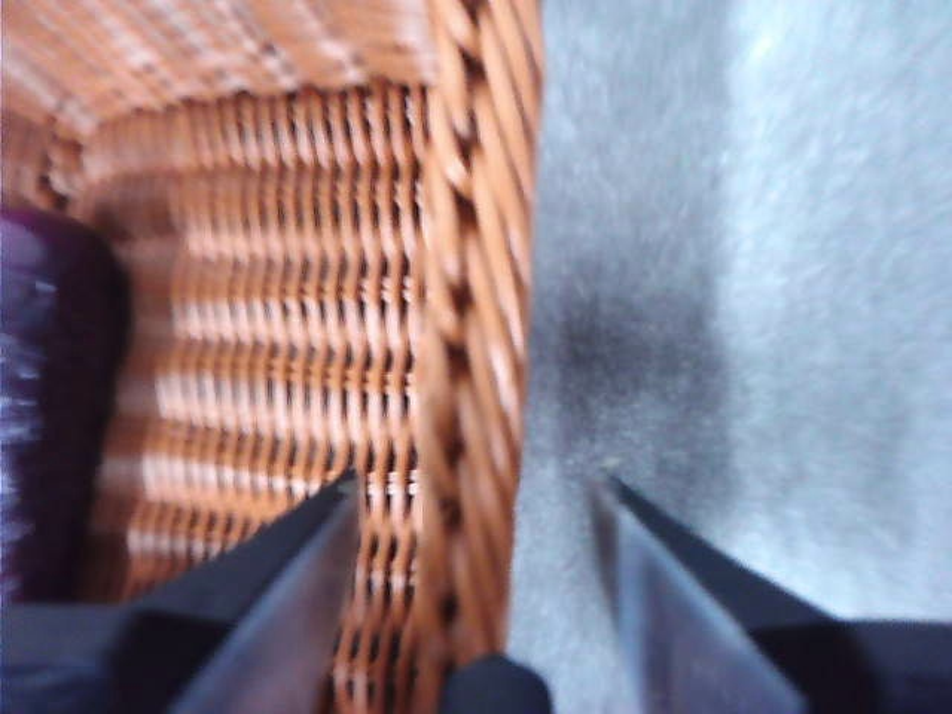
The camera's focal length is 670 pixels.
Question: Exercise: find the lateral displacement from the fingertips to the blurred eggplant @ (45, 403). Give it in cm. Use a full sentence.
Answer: The TCP must translate sideways to align with the blurred eggplant @ (45, 403), by 9.8 cm to the left.

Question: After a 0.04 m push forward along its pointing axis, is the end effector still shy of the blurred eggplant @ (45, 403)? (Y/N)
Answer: N

